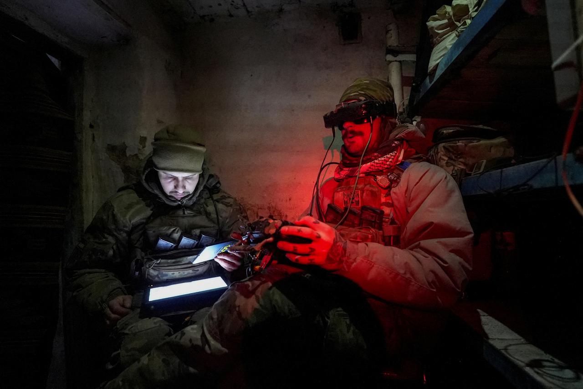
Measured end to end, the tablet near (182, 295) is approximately 25 centimetres.
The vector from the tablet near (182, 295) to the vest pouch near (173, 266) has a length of 16 centimetres.
